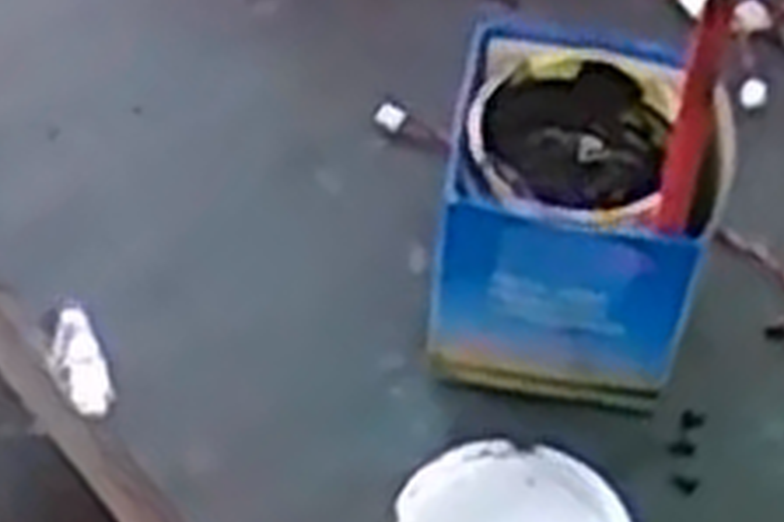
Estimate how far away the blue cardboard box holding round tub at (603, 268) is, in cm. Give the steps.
Edge pixels: (613, 36), (548, 395)
True span: about 13.7 cm
Span in pixels = sqrt((613 - 548)^2 + (395 - 36)^2) = 365 px
Focal length: about 2100 px
Depth = focal length * true span / span in pixels = 2100 * 13.7 / 365 = 78.8 cm
